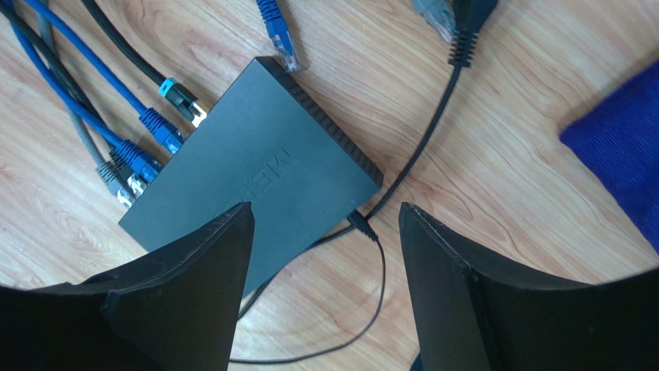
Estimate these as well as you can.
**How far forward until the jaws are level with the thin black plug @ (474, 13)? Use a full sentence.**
The along-axis distance from the fingertips to the thin black plug @ (474, 13) works out to 7.8 cm.

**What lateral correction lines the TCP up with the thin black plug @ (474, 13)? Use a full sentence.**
Relative to the jaws, the side-to-side position of the thin black plug @ (474, 13) is 6.9 cm right.

